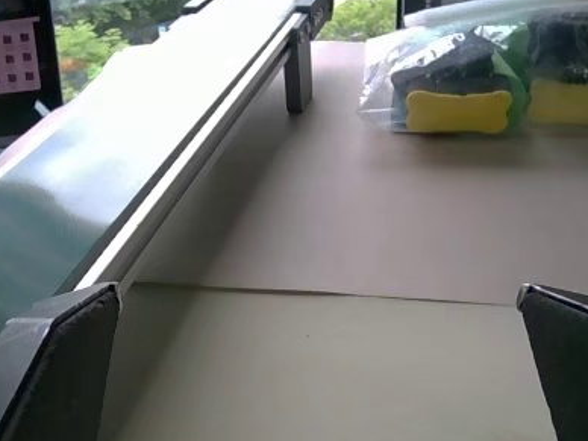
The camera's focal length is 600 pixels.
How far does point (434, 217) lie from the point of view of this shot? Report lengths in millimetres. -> 332 millimetres
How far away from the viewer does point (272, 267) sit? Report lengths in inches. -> 11.6 inches
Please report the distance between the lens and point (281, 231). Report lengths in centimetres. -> 32.7 centimetres
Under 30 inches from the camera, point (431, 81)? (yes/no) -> Yes
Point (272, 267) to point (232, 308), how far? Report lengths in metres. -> 0.035 metres
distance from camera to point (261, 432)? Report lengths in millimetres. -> 205 millimetres
